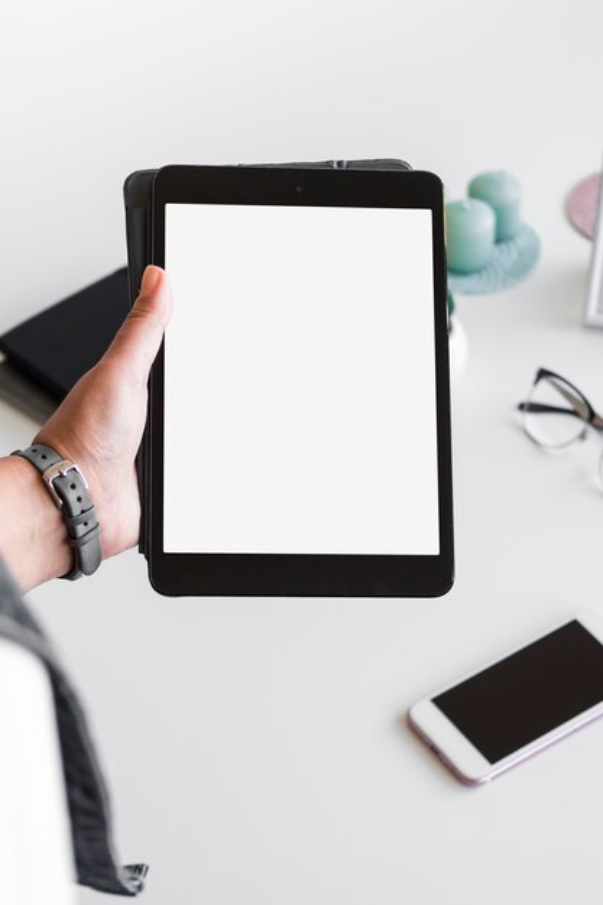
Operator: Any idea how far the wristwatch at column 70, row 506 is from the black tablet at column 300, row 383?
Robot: around 12.1 cm
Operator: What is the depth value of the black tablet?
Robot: around 95.7 cm
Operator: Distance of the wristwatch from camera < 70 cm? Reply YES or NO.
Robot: NO
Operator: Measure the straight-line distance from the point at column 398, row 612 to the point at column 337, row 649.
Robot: around 3.9 cm
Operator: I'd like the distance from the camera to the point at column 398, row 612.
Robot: around 105.3 cm
